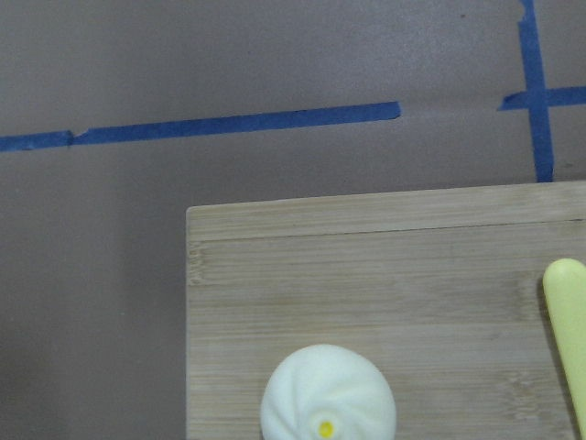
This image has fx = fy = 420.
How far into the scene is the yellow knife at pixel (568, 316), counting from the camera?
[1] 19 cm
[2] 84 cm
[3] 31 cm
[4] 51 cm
1

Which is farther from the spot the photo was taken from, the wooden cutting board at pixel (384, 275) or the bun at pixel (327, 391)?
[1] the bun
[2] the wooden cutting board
2

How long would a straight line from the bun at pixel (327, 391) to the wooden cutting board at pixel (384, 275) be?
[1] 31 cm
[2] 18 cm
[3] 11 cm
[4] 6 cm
4

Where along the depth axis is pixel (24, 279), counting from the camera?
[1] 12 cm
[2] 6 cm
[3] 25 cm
3

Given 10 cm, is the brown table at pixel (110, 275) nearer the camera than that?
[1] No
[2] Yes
1

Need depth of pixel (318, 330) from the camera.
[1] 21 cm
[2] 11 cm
1

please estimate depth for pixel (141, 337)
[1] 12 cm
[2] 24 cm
2

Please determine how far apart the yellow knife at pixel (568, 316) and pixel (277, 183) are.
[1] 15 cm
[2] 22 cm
1

